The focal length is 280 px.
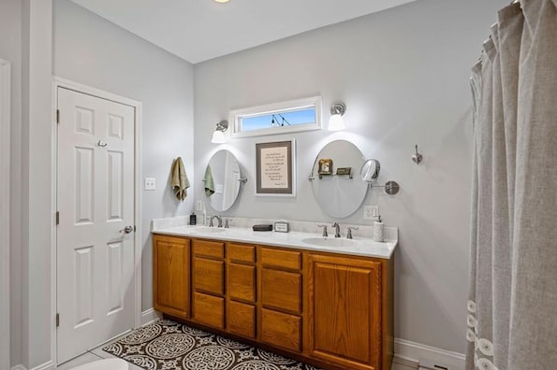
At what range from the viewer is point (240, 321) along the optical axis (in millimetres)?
2366

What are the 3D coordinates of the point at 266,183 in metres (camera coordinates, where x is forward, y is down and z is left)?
(2.93, -0.01, 0.13)

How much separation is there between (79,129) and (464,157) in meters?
3.03

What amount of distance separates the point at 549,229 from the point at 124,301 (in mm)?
3038

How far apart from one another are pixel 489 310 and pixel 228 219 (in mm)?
2435

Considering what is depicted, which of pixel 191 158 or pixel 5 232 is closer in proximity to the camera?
pixel 5 232

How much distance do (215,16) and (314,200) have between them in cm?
188

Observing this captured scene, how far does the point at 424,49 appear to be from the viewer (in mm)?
2253

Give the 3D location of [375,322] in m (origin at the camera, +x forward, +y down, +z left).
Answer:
(1.87, 0.91, -0.64)

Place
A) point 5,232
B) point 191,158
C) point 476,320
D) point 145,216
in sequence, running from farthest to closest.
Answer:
point 191,158 > point 145,216 > point 5,232 > point 476,320

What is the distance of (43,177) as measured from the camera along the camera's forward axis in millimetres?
1966

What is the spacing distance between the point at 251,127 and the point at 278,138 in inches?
15.6

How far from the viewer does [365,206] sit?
8.08 feet

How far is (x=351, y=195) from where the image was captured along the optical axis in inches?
98.9

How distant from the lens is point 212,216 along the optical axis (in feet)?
10.6

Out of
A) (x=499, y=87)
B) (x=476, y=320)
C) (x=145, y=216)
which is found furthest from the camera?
(x=145, y=216)

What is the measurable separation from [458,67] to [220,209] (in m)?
2.55

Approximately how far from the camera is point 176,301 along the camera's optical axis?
273 cm

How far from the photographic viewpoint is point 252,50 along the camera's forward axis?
3035 millimetres

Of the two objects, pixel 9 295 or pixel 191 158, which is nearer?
pixel 9 295

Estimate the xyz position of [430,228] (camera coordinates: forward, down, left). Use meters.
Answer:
(2.21, 0.34, -1.18)

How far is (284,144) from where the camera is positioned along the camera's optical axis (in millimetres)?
2841

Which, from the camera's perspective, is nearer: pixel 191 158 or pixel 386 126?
pixel 386 126
